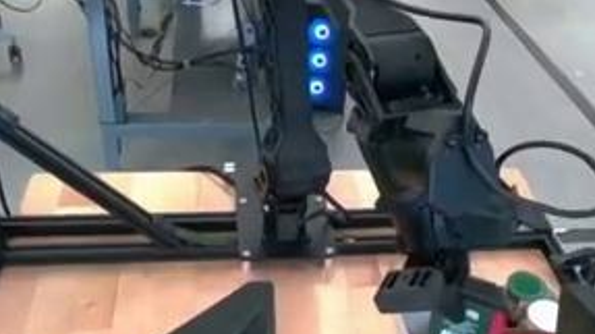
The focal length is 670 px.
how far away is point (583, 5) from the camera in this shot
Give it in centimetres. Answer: about 409 centimetres
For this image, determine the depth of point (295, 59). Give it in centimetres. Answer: about 75 centimetres
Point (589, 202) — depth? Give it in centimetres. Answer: about 246 centimetres
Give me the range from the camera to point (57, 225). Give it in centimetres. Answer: about 89 centimetres
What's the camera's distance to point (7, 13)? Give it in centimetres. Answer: about 329 centimetres
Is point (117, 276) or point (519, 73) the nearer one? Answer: point (117, 276)
